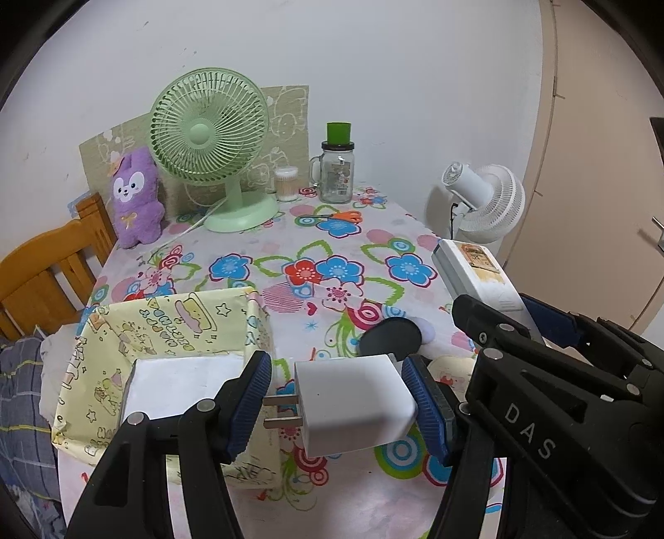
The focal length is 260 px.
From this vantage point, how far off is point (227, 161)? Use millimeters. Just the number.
355
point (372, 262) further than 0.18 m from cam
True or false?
True
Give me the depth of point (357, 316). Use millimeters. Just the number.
315
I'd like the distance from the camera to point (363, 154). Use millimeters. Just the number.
649
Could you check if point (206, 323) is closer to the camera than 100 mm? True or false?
False
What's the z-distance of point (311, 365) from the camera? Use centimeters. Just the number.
10.5
